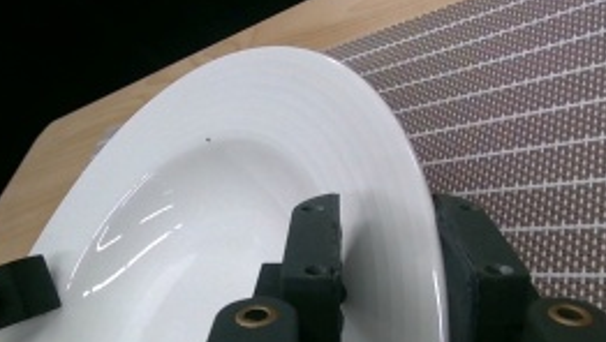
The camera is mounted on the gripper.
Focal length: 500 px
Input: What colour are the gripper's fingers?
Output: Black or dark grey
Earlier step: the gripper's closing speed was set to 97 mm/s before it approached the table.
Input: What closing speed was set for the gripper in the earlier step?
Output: 97 mm/s
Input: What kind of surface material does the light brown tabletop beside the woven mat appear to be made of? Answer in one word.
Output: Wood
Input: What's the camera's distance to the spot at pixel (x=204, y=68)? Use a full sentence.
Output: The z-distance from the camera to the spot at pixel (x=204, y=68) is 189 millimetres.
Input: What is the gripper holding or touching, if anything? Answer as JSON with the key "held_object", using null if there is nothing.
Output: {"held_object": "white plate"}
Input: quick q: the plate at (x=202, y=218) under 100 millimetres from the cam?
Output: no
